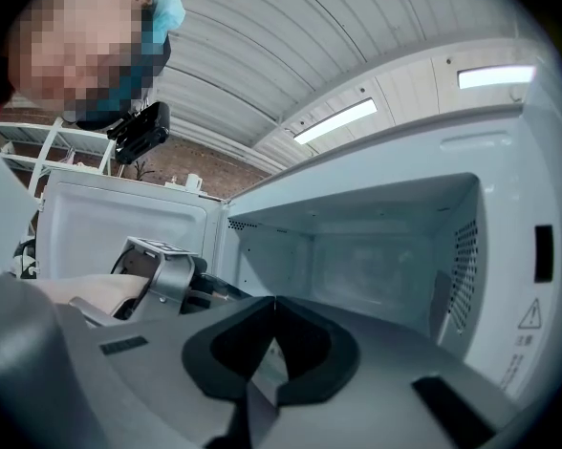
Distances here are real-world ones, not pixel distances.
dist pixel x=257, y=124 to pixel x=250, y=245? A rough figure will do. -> 241 cm.
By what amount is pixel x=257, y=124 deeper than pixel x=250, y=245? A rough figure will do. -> 175 cm.
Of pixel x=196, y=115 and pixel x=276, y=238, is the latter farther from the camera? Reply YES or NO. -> NO.
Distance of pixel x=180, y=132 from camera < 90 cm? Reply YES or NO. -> NO.
